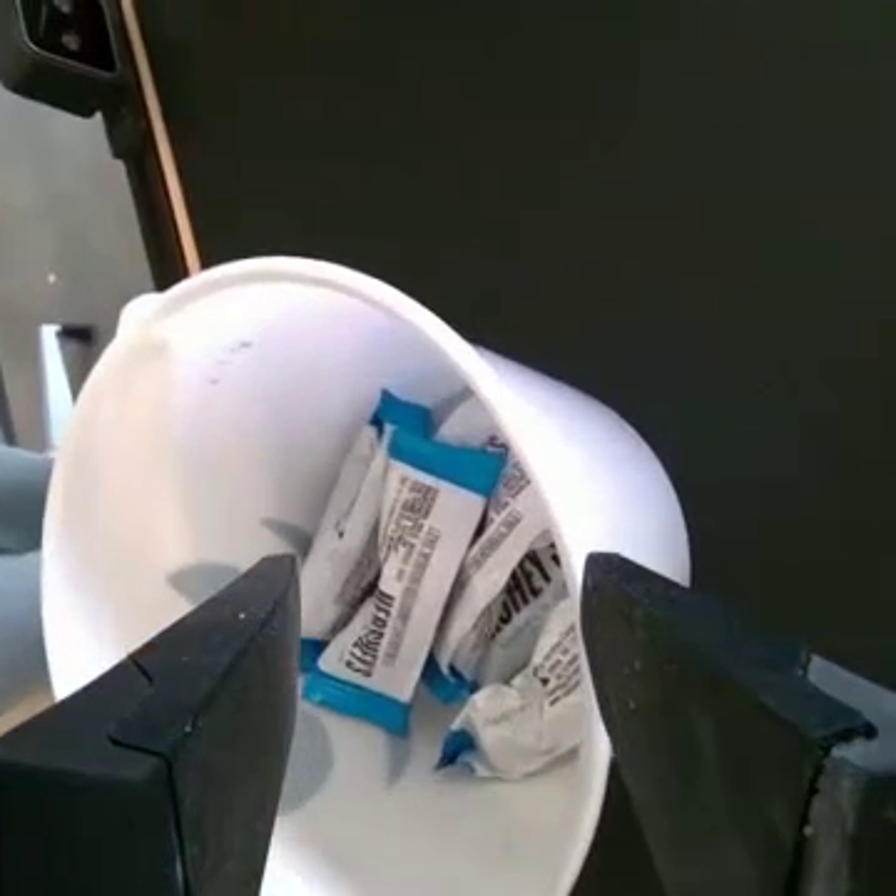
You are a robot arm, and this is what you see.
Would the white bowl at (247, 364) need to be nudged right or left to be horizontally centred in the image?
right
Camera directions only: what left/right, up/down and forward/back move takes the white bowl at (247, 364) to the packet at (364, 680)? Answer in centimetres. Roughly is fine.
right: 3, down: 8, forward: 3
